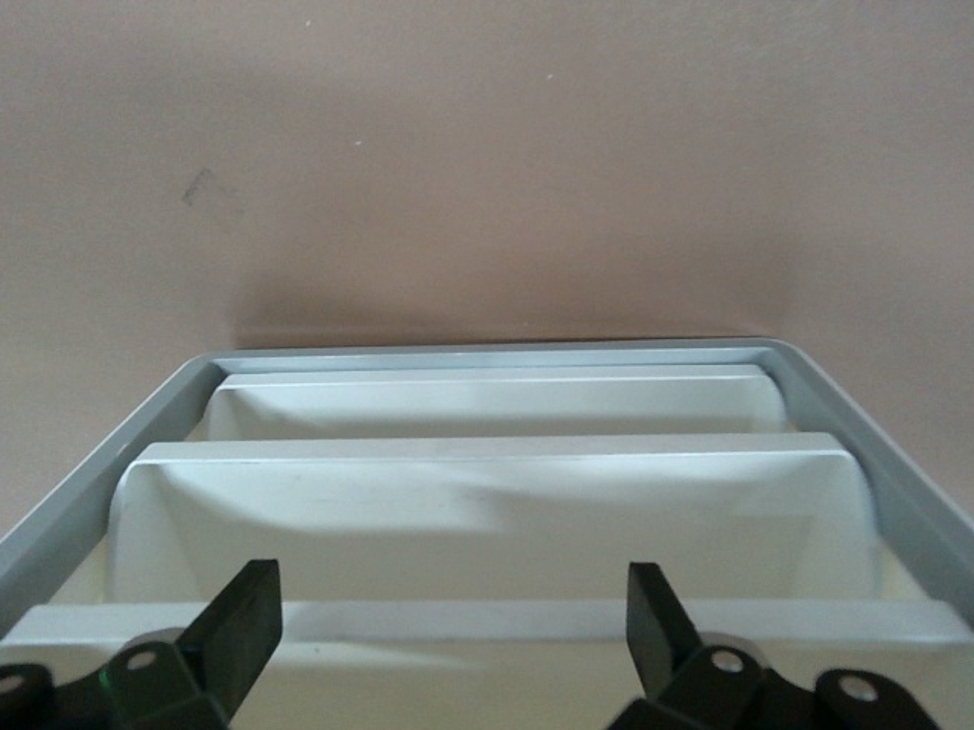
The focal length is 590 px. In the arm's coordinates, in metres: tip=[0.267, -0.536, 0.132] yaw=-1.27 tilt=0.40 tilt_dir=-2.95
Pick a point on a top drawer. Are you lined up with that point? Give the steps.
Top drawer: at (457, 622)
Going straight down, the gripper lands at: (454, 594)
Gap right in the picture ≈ 0.003 m
Gap up in the picture ≈ 0.005 m, ignoring height (the point only appears below the landing spot because of the viewpoint)
Picture right, in the arm's axes = (cos(yaw), sin(yaw)) = (cos(-1.27), sin(-1.27)) = (0.296, -0.955)
Picture up, in the arm's axes = (-sin(yaw), cos(yaw)) = (0.955, 0.296)
Move = gap right × picture right + gap up × picture up = 0.003 × (0.296, -0.955) + 0.005 × (0.955, 0.296) = (0.006, -0.001) m
New position = tip + move = (0.267, -0.536) + (0.006, -0.001) = (0.273, -0.537) m
Length of the move = √(0.006² + (-0.001)²) = 0.006 m
Lined up (within 0.02 m)? 0.006 < 0.02, so yes
